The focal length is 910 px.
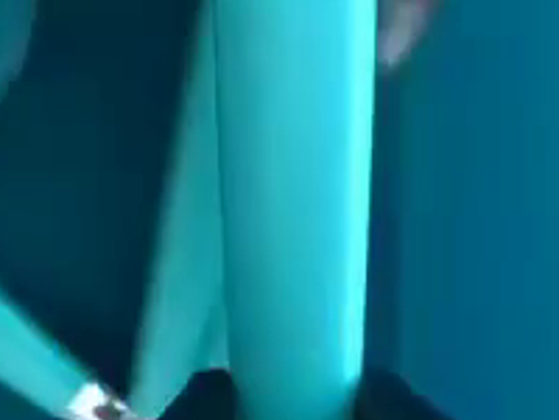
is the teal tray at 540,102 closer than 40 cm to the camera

yep

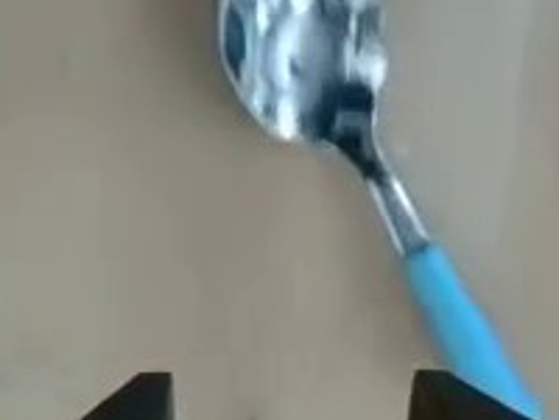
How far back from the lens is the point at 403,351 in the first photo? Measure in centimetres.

It's about 18.9 cm away.

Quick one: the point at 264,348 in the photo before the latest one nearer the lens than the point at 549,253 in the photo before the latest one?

yep

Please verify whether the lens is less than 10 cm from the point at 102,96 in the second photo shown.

nope

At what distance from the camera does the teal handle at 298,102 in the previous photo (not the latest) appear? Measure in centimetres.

About 8.6 cm from the camera.

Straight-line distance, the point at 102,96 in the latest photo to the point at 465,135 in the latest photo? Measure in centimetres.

Roughly 7.7 cm in a straight line.

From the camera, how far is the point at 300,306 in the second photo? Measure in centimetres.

That's 20.1 cm.

